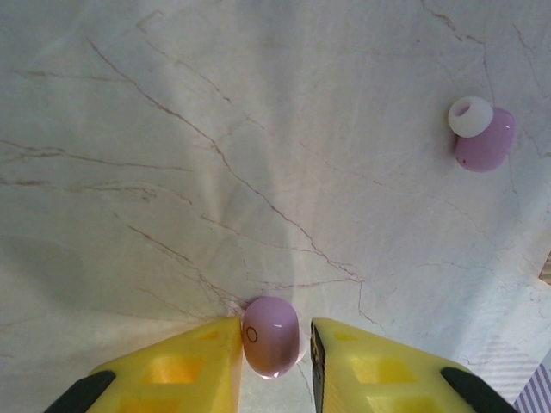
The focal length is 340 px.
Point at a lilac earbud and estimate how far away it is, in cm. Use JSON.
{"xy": [483, 126], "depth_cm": 10.4}
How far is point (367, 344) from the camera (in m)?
0.073
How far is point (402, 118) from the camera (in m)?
0.098
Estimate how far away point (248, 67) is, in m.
0.068
